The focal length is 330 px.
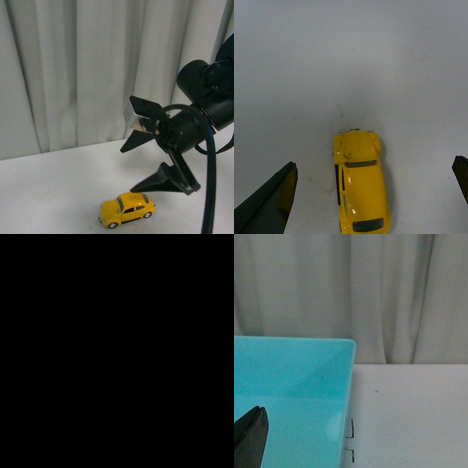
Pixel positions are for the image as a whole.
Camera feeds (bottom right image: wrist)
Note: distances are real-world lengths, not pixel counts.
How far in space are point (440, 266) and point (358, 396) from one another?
22.4 centimetres

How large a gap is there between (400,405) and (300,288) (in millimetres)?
226

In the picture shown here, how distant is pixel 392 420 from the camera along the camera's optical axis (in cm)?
45.6

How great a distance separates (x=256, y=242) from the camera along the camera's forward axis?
43.4 cm

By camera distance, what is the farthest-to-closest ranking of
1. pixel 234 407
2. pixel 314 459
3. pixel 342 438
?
pixel 234 407 → pixel 314 459 → pixel 342 438

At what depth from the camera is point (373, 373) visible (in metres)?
0.543

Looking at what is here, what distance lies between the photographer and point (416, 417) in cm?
45.9

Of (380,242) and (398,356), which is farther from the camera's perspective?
(398,356)

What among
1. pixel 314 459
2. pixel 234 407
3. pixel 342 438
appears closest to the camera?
pixel 342 438

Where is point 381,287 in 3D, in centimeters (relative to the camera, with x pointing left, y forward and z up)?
(-4.4, 46.6, 9.2)

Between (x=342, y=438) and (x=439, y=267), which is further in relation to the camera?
(x=439, y=267)

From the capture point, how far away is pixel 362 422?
0.451 metres

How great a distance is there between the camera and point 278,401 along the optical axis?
0.486 metres

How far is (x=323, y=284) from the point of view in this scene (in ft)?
1.554

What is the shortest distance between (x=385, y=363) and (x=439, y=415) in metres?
0.138

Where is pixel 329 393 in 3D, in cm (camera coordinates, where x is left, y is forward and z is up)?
(3.1, 48.3, -6.2)

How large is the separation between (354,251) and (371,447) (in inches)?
10.10

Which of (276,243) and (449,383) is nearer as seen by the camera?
(276,243)

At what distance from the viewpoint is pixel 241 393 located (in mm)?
496

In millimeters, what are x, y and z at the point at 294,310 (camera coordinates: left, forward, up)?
(85, 494, 62)

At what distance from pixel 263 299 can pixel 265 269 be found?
4.8cm

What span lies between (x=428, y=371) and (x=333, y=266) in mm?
238

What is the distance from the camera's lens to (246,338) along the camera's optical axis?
44.4 cm
